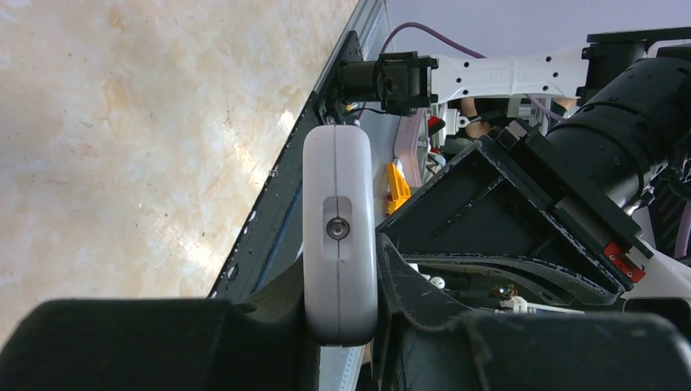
Question: Depth of the remote from the viewer in centimeters?
Answer: Seen from the camera, the remote lies at a depth of 7.8 cm.

